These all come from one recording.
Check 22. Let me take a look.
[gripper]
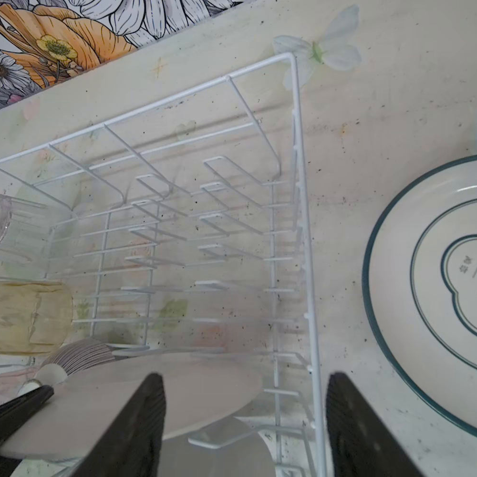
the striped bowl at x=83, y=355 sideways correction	left 15.8 cm
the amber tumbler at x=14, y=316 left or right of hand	left
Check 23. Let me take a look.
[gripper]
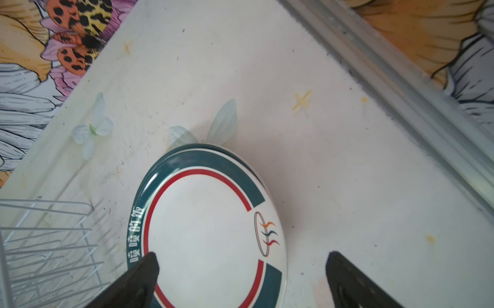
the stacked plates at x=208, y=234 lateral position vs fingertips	left 3.2 cm
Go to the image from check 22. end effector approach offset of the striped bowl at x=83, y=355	16.3 cm
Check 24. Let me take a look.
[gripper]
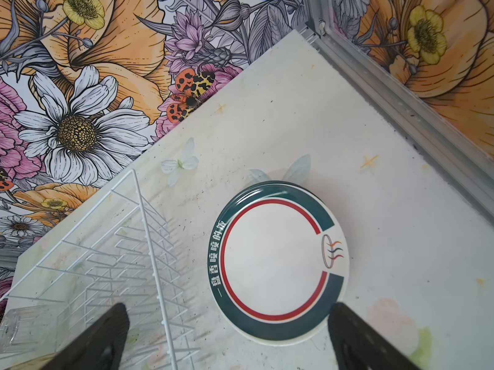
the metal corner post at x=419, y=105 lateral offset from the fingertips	right 28.2 cm
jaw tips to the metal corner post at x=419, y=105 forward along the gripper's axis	26.1 cm
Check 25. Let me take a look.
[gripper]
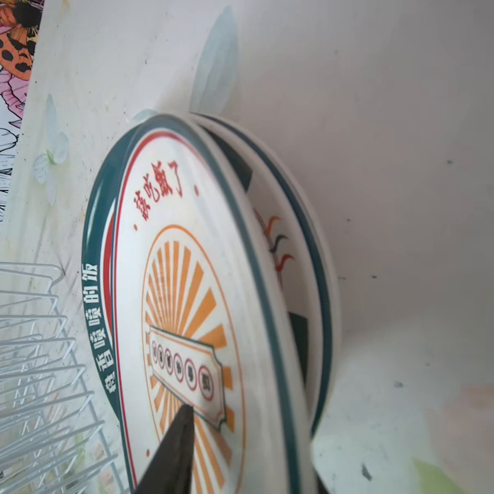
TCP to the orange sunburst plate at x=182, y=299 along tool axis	3.3 cm
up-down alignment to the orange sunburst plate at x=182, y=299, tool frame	up 2.4 cm
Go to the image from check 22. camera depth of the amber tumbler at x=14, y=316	33.0 cm
